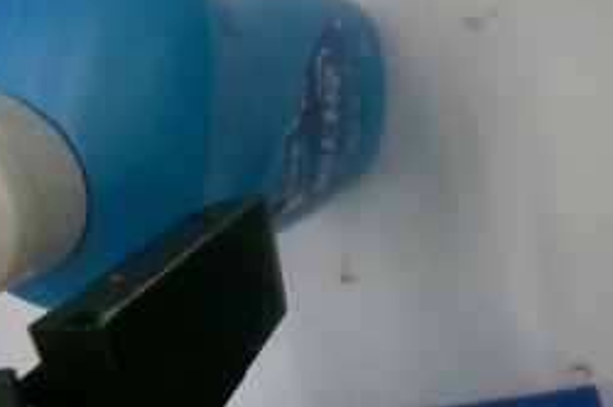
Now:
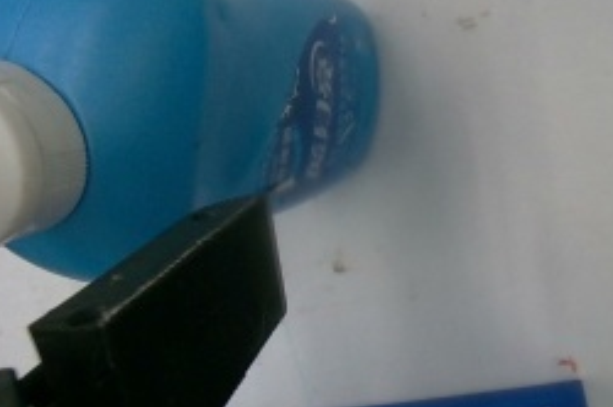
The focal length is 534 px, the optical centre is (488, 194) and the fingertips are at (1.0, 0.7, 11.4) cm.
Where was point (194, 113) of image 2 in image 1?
[200, 137]
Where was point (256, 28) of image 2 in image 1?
[260, 38]
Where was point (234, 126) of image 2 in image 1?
[241, 146]
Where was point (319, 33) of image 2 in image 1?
[325, 39]
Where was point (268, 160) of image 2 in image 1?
[277, 178]
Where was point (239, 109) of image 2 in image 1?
[246, 127]
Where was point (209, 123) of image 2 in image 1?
[216, 147]
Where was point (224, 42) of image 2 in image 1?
[228, 57]
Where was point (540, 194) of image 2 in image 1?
[551, 199]
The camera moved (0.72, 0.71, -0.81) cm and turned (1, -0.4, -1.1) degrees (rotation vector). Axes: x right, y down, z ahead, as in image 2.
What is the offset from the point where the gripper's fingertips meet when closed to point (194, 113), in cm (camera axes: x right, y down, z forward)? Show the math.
Same point in image 1: (200, 137)
Lens distortion: small
With the camera's turn undone = (200, 137) rotated by (-1, 0.4, 1.1) degrees = (206, 141)
Parallax in y = 141 - 113 = 28 px
Pixels from centre = 141 - 194 = -53 px
Depth = (focal length × move down - pixels from centre × move ahead) / parallax = (534 × 0.71 - (-53) × (-0.81)) / 28 = (379.14 - 42.93) / 28 = 336.21 / 28 = 12.0 cm
Right of the camera = (x - centre x) × depth / focal length = (194 - 488) × 12.0 / 534 = -6.6 cm
Down from the camera = (y - centre y) × depth / focal length = (113 - 194) × 12.0 / 534 = -1.8 cm
From the fingertips = (right, down, depth) - fingertips = (-6.6, -1.8, 12.0) - (1.0, 0.7, 11.4) = (-7.6, -2.5, 0.6) cm
Between the fingers? no
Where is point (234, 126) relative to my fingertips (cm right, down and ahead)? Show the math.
Same point in image 1: (241, 146)
Lens distortion: small
With the camera's turn undone = (241, 146) rotated by (-1, 0.4, 1.1) degrees = (247, 151)
Parallax in y = 151 - 126 = 25 px
Pixels from centre = 151 - 194 = -43 px
Depth = (focal length × move down - pixels from centre × move ahead) / parallax = (534 × 0.71 - (-43) × (-0.81)) / 25 = (379.14 - 34.83) / 25 = 344.31 / 25 = 13.8 cm
Right of the camera = (x - centre x) × depth / focal length = (234 - 488) × 13.8 / 534 = -6.6 cm
Down from the camera = (y - centre y) × depth / focal length = (126 - 194) × 13.8 / 534 = -1.8 cm
From the fingertips = (right, down, depth) - fingertips = (-6.6, -1.8, 13.8) - (1.0, 0.7, 11.4) = (-7.6, -2.5, 2.4) cm
Between the fingers? no
